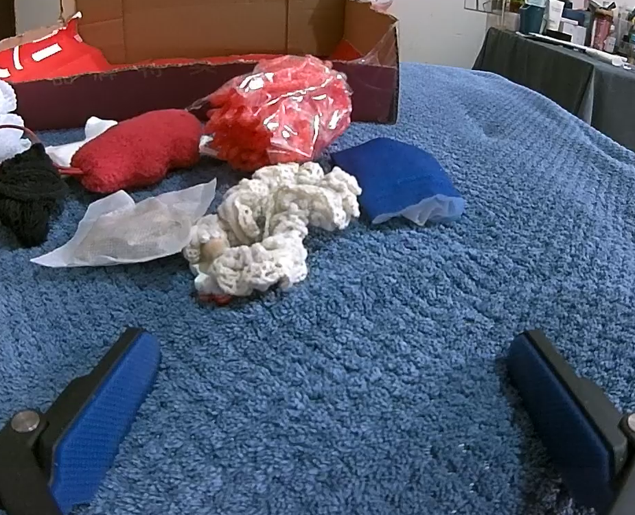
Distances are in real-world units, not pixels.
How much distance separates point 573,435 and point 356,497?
0.152 feet

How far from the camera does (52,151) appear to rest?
0.180 meters

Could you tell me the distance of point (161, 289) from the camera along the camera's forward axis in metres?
0.129

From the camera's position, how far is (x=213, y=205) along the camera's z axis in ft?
0.574

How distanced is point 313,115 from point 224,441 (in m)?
0.142

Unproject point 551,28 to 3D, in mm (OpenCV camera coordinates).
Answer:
(772, -736, 1075)

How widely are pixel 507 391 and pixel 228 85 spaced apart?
16.0 cm

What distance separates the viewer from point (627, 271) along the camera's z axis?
137mm

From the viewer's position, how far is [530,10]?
40.81 inches

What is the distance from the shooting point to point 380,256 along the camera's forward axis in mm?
147

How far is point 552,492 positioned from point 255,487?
65mm

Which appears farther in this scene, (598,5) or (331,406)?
(598,5)

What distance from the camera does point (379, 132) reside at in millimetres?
257

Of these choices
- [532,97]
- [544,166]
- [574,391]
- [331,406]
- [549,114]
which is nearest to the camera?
[574,391]

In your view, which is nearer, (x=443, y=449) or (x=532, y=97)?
(x=443, y=449)

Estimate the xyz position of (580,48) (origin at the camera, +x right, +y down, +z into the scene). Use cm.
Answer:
(75.9, -58.4, 92.6)

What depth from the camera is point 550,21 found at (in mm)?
1063

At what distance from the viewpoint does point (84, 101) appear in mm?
238

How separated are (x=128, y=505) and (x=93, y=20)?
0.543 m

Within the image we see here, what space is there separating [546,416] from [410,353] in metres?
0.041

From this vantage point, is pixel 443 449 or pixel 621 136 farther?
pixel 621 136

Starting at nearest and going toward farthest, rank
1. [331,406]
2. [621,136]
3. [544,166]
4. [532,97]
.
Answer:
1. [331,406]
2. [544,166]
3. [532,97]
4. [621,136]

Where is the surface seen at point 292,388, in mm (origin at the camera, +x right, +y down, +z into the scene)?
(-6, 32, 100)
